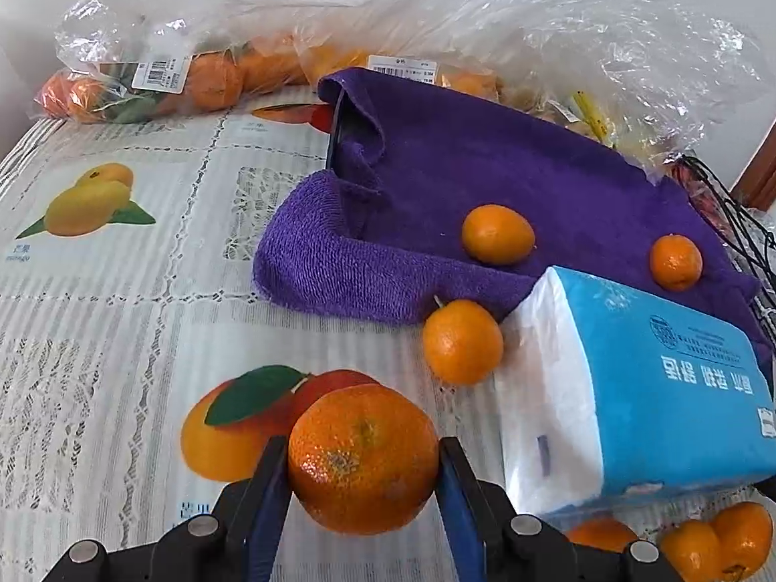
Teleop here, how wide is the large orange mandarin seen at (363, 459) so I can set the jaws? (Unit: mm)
39 millimetres
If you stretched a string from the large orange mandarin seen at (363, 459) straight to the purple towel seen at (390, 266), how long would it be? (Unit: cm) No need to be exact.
8 centimetres
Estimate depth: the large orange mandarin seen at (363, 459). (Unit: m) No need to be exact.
0.10 metres
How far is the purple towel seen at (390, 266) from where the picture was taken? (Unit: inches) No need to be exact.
6 inches
